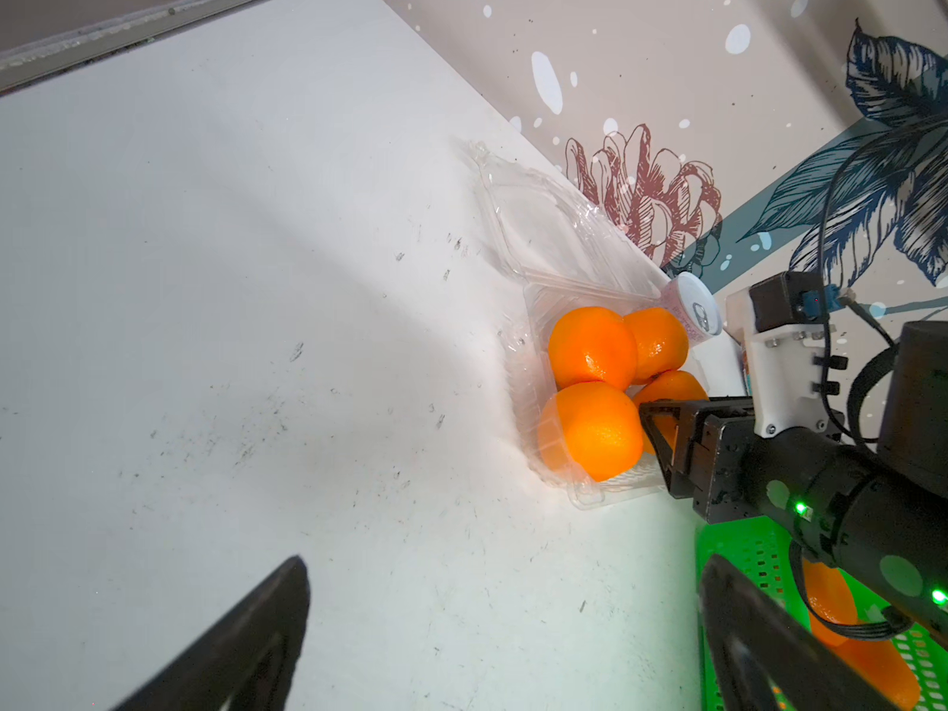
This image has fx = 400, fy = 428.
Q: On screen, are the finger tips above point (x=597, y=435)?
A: no
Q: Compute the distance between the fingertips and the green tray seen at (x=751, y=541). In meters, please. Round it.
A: about 0.31 metres
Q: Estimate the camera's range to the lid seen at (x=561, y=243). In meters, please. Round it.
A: about 0.44 metres
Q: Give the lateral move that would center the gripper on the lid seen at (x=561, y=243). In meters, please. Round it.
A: right 0.07 metres
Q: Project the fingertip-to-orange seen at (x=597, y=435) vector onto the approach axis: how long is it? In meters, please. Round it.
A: about 0.15 metres
